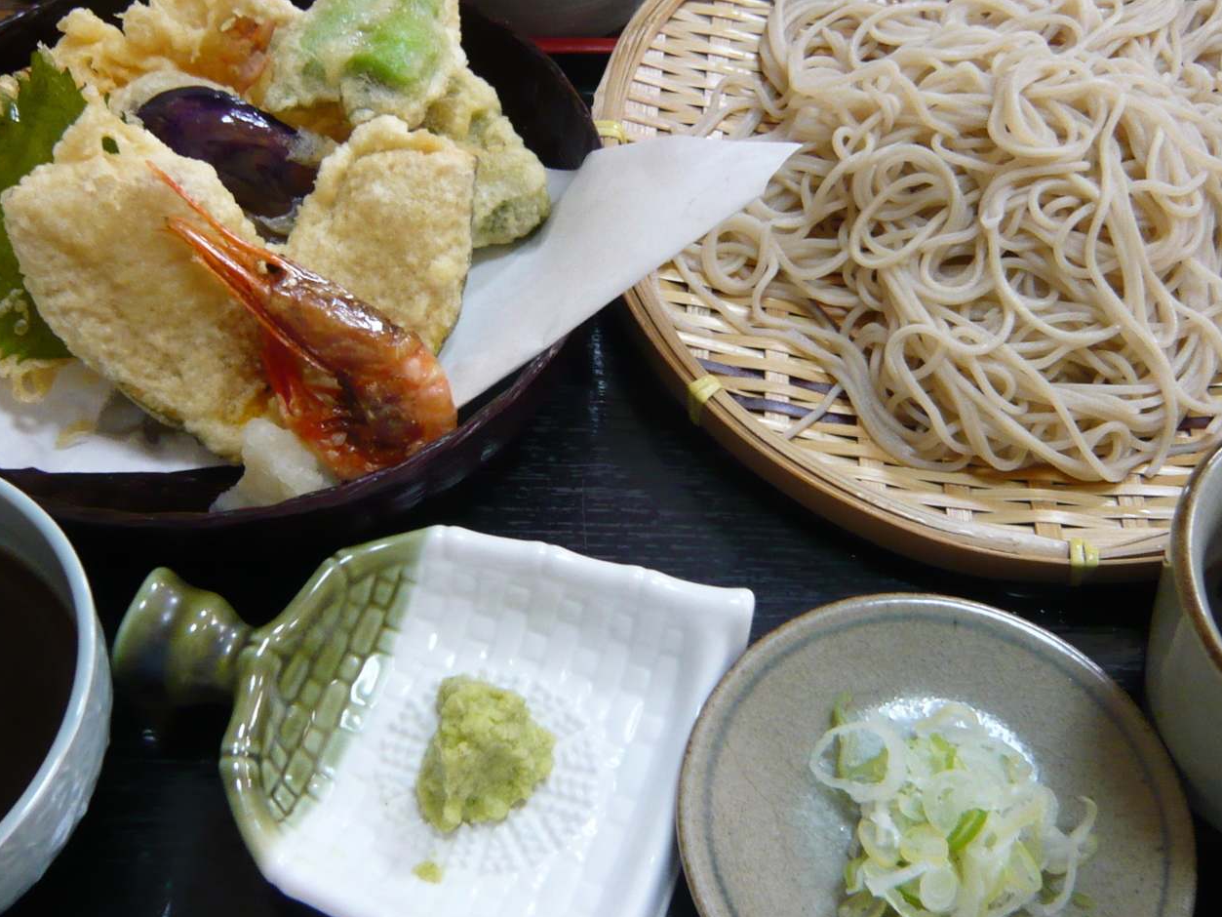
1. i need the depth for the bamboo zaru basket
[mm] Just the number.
338
